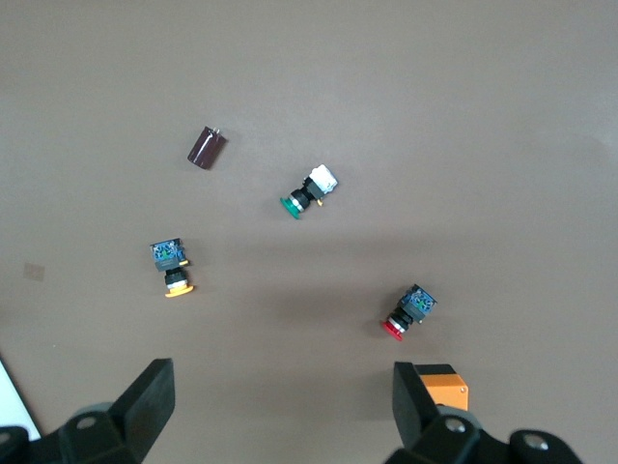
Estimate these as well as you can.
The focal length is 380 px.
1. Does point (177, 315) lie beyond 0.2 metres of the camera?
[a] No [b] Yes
b
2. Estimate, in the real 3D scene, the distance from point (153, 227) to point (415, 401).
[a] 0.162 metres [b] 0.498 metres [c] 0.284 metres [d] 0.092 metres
b
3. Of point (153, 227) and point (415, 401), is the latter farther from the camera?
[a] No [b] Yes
a
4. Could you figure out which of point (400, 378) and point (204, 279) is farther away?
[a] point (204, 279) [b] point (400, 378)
a
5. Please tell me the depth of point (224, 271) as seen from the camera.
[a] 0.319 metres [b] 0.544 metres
b
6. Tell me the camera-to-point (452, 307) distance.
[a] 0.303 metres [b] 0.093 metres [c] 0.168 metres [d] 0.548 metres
d
